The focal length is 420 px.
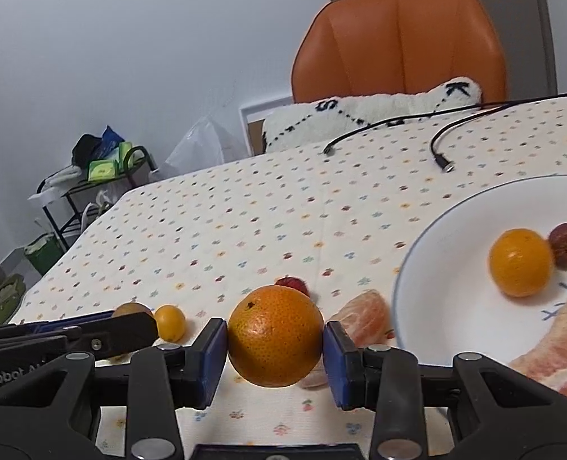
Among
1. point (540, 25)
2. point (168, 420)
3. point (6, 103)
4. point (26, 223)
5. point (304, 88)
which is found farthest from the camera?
point (26, 223)

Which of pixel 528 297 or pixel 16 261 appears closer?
pixel 528 297

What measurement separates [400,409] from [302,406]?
0.15 metres

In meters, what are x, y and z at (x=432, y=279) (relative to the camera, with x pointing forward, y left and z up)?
(0.221, -0.082, -0.027)

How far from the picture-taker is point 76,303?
1.213ft

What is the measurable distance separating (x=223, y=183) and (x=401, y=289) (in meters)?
0.34

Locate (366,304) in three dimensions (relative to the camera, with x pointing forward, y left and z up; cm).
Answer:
(23.4, -4.7, -4.2)

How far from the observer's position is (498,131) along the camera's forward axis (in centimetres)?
41.1

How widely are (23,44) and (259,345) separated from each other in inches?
89.35

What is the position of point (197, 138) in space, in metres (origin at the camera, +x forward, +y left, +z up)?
(1.626, 0.340, 0.364)

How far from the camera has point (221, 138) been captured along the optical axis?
1.67m

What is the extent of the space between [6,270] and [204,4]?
216.6 centimetres

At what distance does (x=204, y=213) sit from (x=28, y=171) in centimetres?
218.7

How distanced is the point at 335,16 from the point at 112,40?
124.7 centimetres

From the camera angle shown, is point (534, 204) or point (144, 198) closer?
point (534, 204)

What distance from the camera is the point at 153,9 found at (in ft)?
5.16

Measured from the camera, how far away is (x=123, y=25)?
162.3cm

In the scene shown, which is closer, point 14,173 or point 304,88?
point 304,88

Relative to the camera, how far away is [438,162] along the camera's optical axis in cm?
38.5

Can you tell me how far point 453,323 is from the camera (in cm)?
21.0

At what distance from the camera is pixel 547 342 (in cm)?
16.6

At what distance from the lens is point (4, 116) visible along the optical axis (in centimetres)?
193.1

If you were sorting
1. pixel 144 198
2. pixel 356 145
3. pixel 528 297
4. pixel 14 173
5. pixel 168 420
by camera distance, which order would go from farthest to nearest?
pixel 14 173 > pixel 144 198 > pixel 356 145 > pixel 528 297 > pixel 168 420
